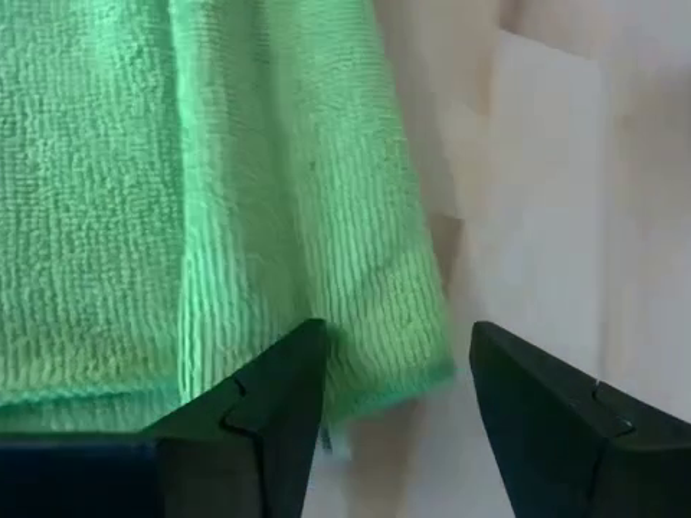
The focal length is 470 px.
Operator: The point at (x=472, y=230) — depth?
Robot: 14.3 cm
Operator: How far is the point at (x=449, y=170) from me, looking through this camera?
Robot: 14.4 cm
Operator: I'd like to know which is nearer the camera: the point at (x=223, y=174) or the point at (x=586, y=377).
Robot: The point at (x=586, y=377)
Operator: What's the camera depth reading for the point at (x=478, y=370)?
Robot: 9.9 cm
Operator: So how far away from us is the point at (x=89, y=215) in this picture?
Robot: 11.1 cm
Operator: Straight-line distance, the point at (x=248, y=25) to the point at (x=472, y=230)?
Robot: 8.6 cm
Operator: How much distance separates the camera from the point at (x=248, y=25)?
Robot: 12.5 cm
